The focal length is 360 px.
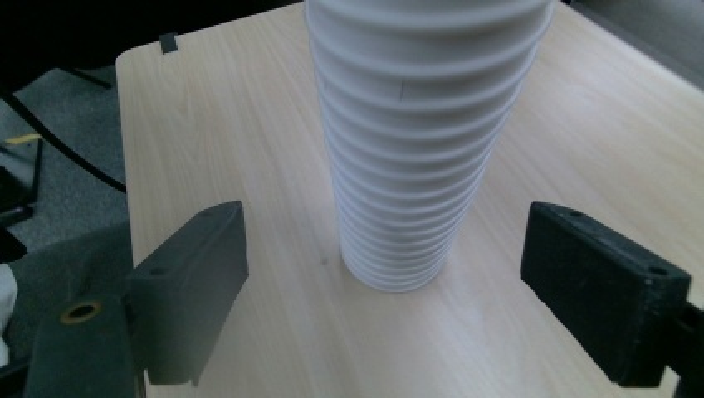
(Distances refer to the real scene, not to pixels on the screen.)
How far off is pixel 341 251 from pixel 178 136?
0.755 feet

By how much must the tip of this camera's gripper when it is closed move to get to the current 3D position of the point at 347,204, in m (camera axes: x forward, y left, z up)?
(0.093, 0.011, 0.005)

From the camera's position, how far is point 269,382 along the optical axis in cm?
25.2

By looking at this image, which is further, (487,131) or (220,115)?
(220,115)

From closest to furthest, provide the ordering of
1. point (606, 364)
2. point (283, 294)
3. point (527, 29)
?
1. point (606, 364)
2. point (527, 29)
3. point (283, 294)

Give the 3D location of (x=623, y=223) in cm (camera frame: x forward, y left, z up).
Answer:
(30.5, -23.3, -2.0)

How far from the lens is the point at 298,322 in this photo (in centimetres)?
27.4

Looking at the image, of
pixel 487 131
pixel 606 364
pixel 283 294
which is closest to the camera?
pixel 606 364

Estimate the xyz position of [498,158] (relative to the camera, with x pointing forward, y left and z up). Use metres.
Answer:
(0.352, -0.145, 0.041)

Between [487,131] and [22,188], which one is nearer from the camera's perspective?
[487,131]

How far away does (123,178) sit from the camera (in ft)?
4.117

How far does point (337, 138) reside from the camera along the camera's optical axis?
160mm

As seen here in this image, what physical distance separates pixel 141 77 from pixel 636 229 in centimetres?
56.2

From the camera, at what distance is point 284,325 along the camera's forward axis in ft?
0.898

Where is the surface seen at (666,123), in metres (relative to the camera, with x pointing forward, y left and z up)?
(0.364, -0.322, 0.078)

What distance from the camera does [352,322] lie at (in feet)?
0.893

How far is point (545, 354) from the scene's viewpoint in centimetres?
25.2

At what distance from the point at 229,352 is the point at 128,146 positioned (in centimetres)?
26.1

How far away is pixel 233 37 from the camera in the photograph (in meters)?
0.498

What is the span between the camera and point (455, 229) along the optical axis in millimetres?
231

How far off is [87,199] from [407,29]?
1.438 m

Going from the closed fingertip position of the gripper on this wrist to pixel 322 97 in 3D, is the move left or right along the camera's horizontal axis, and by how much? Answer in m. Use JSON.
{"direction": "left", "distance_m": 0.021}

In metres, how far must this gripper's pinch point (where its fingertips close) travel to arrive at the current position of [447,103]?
0.047

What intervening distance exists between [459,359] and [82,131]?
65.07 inches

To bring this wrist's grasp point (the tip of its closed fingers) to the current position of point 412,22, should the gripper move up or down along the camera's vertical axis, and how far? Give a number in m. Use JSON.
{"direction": "up", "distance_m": 0.057}

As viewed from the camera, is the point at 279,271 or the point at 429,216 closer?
the point at 429,216
